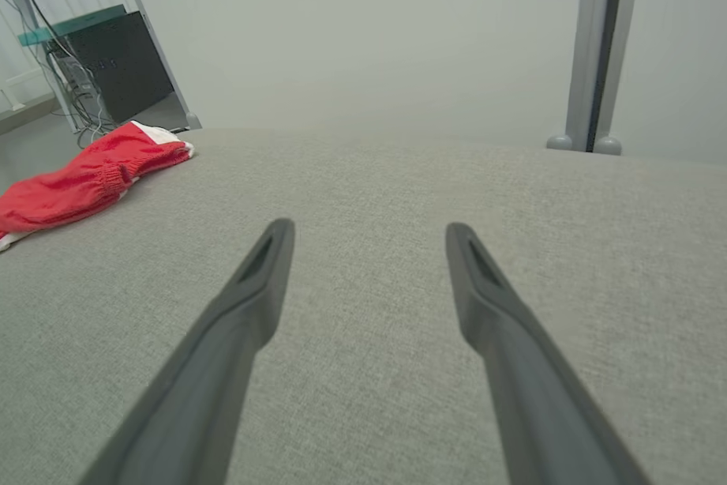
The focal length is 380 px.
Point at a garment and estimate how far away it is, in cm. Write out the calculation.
Pixel: (84, 181)
Endpoints: (71, 160), (99, 211)
Apparent span = √((99 − 71)² + (211 − 160)²) = 58 px
Real span ≈ 6.2 cm
Distance from the camera = focal length × real span ÷ apparent span = 380 × 6.2 ÷ 58 = 40.6 cm
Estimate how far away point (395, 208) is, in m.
0.315
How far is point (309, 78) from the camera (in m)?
0.810
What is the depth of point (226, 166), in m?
0.452
